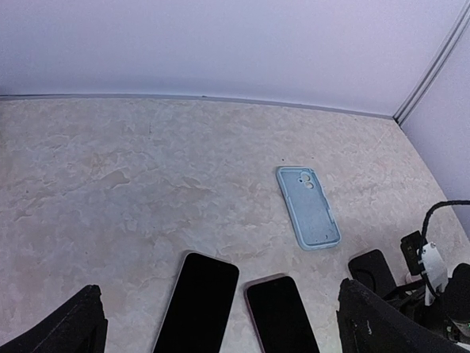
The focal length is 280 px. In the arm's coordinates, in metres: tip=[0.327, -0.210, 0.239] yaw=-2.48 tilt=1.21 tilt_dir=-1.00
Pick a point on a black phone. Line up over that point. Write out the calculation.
Black phone: pixel (194, 324)
Where the gripper would land: (169, 346)
Error right in the picture ≈ 0.027 m
Error up in the picture ≈ 0.028 m
Picture right, in the arm's axes = (cos(yaw), sin(yaw)) = (cos(-2.48), sin(-2.48)) = (-0.789, -0.614)
Picture up, in the arm's axes = (-sin(yaw), cos(yaw)) = (0.614, -0.789)
Move = error right · picture right + error up · picture up = 0.027 · (-0.789, -0.614) + 0.028 · (0.614, -0.789) = (-0.004, -0.039) m
Target = tip + move = (0.327, -0.210) + (-0.004, -0.039) = (0.323, -0.249) m
Length of the move = √((-0.004)² + (-0.039)²) = 0.039 m
Lined up before moving (within 0.02 m)? 0.039 ≥ 0.02, so no
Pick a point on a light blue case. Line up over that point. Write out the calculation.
Light blue case: pixel (314, 222)
Where the gripper would land: (169, 346)
Error right in the picture ≈ 0.211 m
Error up in the picture ≈ 0.184 m
Picture right, in the arm's axes = (cos(yaw), sin(yaw)) = (cos(-2.48), sin(-2.48)) = (-0.789, -0.614)
Picture up, in the arm's axes = (-sin(yaw), cos(yaw)) = (0.614, -0.789)
Move = error right · picture right + error up · picture up = 0.211 · (-0.789, -0.614) + 0.184 · (0.614, -0.789) = (-0.054, -0.275) m
Target = tip + move = (0.327, -0.210) + (-0.054, -0.275) = (0.273, -0.485) m
Length of the move = √((-0.054)² + (-0.275)²) = 0.280 m
Lined up before moving (within 0.02 m)? 0.280 ≥ 0.02, so no
